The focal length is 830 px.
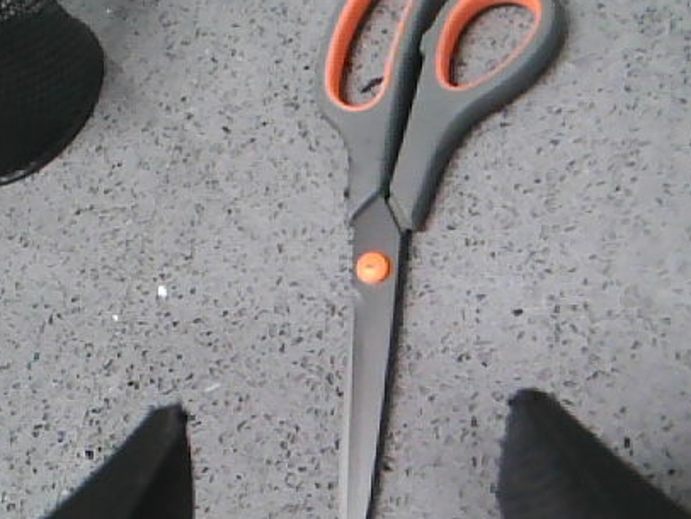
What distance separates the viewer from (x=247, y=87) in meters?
0.30

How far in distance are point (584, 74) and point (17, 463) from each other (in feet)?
0.72

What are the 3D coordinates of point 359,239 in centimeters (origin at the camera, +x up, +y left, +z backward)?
(0.6, -0.4, -25.7)

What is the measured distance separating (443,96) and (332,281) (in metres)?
0.07

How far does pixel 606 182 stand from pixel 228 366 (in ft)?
0.42

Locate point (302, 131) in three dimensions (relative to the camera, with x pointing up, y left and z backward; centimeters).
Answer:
(4.4, 1.5, -28.8)

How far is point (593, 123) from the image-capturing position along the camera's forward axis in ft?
0.83

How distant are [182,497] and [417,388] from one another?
14.1cm

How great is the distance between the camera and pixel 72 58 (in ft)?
1.04

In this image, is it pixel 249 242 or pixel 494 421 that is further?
pixel 249 242

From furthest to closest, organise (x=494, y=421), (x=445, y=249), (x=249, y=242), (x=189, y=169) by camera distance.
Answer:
(x=189, y=169), (x=249, y=242), (x=445, y=249), (x=494, y=421)

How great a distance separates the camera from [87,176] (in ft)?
1.02

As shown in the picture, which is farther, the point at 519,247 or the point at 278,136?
the point at 278,136

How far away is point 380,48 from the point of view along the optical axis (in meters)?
0.29

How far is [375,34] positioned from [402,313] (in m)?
0.11

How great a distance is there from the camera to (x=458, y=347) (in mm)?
240

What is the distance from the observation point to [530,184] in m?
0.25

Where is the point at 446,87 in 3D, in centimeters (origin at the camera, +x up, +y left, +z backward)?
(5.5, -3.2, -26.3)

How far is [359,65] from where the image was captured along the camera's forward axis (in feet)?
0.96

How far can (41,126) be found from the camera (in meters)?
0.31

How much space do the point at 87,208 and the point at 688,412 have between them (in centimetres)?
21.0

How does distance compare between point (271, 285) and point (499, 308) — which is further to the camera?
point (271, 285)

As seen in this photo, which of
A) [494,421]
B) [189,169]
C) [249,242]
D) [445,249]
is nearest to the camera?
[494,421]
